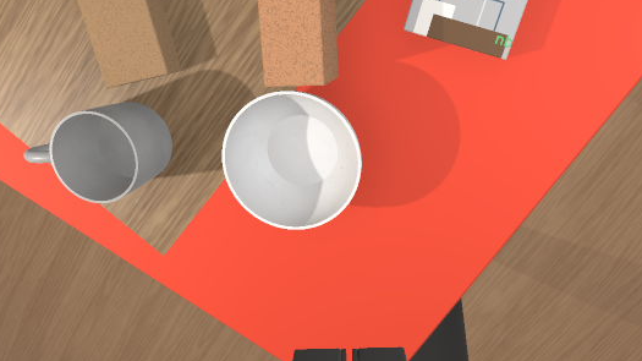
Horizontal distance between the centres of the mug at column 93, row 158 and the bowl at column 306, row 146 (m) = 0.150
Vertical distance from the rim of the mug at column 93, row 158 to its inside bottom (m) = 0.057
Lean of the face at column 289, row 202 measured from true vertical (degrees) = 38
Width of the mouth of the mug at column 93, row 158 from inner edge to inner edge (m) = 0.068
